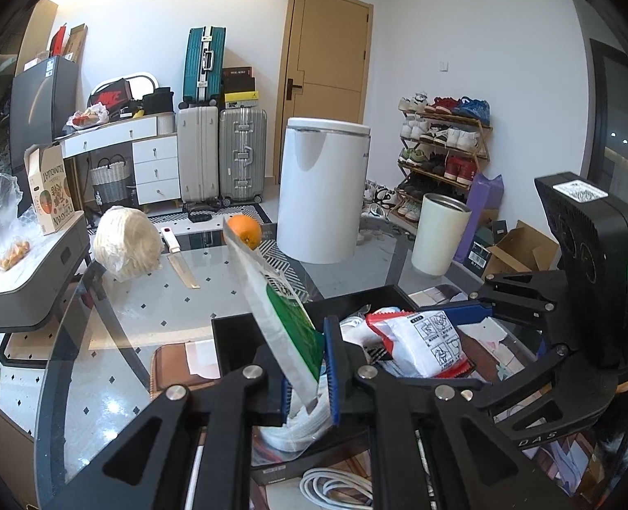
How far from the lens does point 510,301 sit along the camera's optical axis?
0.436ft

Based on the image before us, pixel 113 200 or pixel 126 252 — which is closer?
pixel 126 252

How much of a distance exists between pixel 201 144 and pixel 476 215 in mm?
1821

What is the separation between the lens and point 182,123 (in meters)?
1.369

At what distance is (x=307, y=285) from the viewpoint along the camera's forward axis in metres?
0.357

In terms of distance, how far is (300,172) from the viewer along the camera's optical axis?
349 millimetres

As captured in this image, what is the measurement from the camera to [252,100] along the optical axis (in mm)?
1571

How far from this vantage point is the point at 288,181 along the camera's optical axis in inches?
14.65

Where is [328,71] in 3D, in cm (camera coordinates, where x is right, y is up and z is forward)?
(14.1, 178.0, 196.0)

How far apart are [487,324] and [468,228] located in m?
1.234

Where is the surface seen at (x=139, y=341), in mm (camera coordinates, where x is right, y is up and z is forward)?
(-196, -97, 222)

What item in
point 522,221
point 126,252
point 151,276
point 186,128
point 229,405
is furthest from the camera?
point 186,128

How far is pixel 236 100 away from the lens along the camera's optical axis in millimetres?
1522

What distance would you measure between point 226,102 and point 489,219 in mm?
1929

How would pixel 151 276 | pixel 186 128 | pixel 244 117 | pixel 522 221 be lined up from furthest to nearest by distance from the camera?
pixel 244 117 → pixel 186 128 → pixel 522 221 → pixel 151 276

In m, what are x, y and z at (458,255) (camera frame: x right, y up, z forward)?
(0.899, 0.002, 1.389)

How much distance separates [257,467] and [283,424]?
6.0 cm

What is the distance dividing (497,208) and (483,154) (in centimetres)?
35.4

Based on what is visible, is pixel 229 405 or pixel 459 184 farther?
pixel 459 184

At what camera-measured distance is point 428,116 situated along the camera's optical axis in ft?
4.647

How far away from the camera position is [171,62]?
1.337 metres

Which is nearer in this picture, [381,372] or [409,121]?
[381,372]

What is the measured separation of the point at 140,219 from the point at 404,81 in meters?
2.314
